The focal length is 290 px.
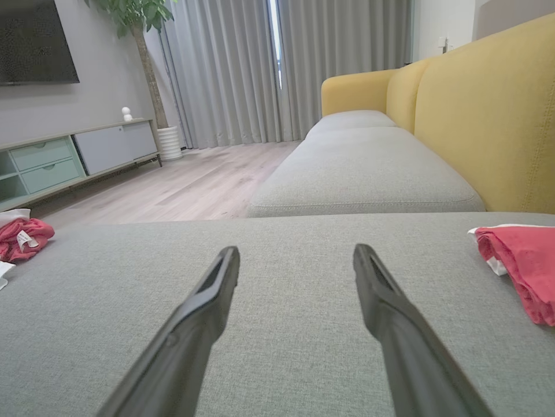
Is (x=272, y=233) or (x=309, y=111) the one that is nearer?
(x=272, y=233)

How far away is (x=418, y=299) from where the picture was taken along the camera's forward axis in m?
0.25

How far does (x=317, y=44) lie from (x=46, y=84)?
265.7cm

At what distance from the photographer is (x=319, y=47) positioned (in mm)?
3372

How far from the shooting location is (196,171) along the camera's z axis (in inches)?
107.82

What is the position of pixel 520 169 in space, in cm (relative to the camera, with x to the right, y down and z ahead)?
(46.7, -7.5, 52.1)

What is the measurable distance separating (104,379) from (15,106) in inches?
108.22

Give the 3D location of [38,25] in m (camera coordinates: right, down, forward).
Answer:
(-1.792, -1.369, 2.227)

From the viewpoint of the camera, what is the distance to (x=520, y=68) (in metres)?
0.53

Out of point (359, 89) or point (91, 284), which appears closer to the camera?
point (91, 284)

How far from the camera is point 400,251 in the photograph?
330mm

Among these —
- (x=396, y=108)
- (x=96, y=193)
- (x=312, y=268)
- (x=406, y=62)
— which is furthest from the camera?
(x=406, y=62)

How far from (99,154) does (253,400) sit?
8.806 feet

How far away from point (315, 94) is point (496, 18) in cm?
241.8

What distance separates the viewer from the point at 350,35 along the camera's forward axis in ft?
10.69

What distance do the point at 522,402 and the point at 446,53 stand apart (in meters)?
1.31

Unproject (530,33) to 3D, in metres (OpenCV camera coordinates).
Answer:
(0.487, -0.338, 0.527)

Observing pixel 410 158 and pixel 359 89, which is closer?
pixel 410 158

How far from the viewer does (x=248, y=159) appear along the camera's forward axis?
9.754ft

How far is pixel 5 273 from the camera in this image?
0.42 m

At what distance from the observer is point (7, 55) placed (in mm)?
2015

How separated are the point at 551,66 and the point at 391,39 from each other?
3268mm

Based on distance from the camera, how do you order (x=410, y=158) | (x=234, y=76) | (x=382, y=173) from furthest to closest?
(x=234, y=76), (x=410, y=158), (x=382, y=173)
